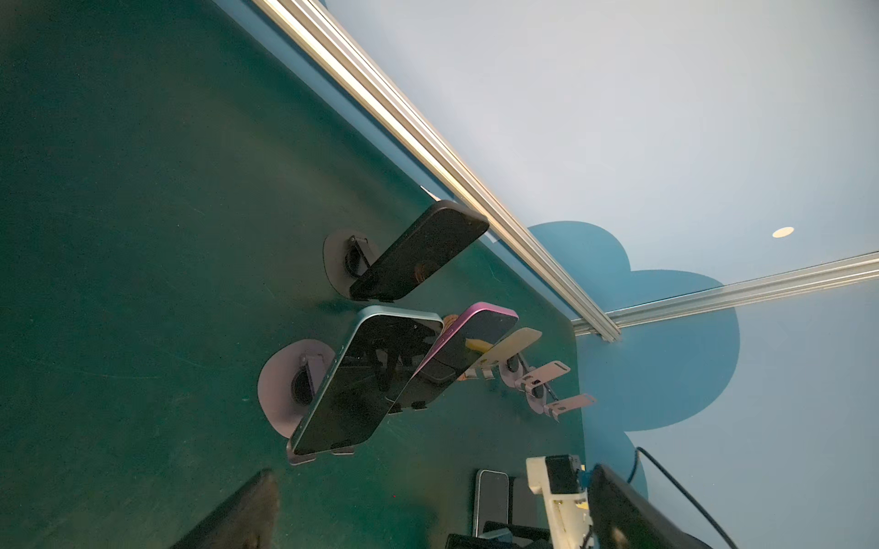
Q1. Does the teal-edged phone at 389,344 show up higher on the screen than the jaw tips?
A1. yes

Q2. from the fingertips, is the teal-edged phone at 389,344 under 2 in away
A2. no

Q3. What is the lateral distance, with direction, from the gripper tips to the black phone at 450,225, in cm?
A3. 1.7 cm right

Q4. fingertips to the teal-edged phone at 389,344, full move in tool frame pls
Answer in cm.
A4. 2.7 cm left / 2.7 cm down / 11.2 cm forward

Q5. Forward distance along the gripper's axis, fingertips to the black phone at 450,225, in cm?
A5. 19.3 cm

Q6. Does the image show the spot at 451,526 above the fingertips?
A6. no

